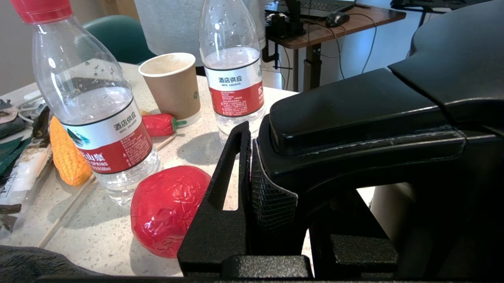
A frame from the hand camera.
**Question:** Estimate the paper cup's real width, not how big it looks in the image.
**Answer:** Around 6.6 centimetres.

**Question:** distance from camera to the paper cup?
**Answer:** Around 34.9 centimetres.

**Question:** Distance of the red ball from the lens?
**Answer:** Around 19.9 centimetres.

